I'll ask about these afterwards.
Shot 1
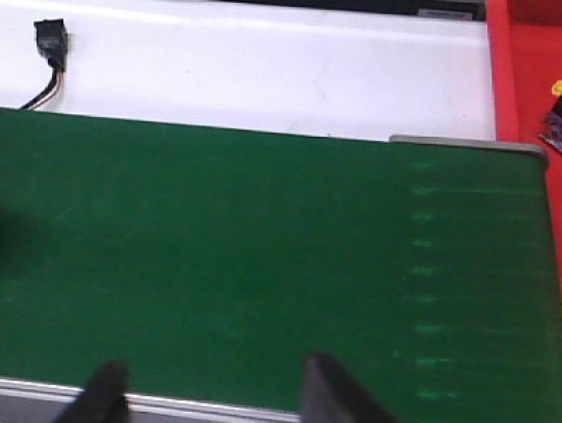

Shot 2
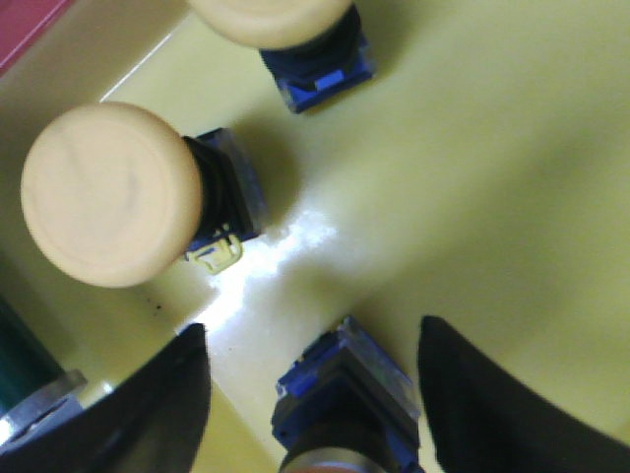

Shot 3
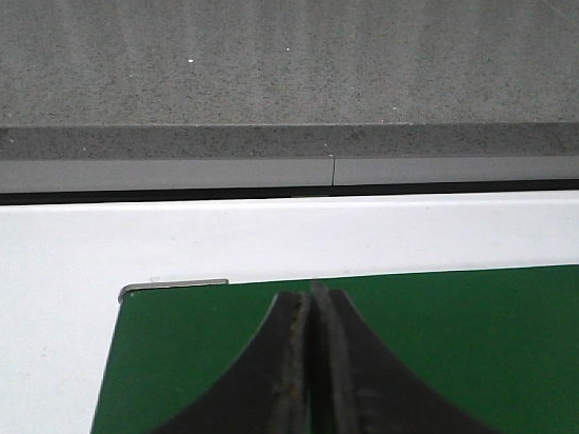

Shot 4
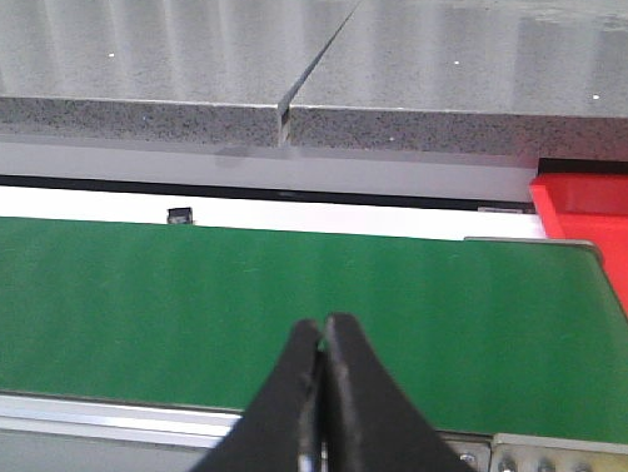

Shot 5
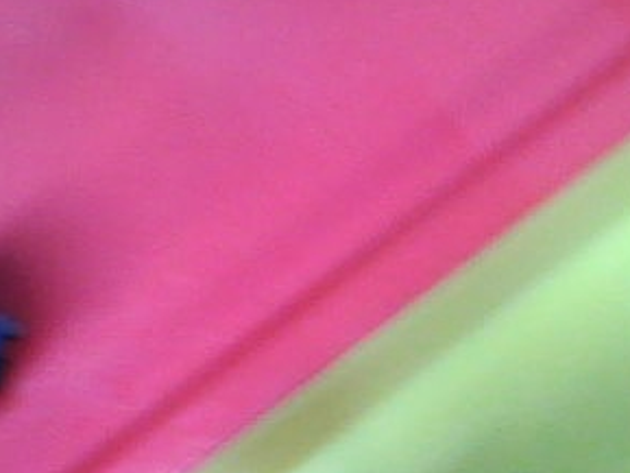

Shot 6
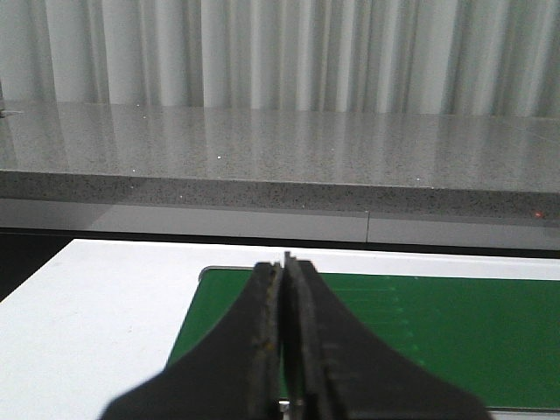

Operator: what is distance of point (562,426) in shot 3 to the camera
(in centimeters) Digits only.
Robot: 30.6
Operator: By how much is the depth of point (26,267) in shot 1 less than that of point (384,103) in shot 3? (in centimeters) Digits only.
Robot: 23.7
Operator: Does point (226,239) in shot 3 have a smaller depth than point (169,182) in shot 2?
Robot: nope
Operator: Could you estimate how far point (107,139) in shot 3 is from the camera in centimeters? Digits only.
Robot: 52.4
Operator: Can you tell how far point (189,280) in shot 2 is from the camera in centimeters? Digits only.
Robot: 17.9
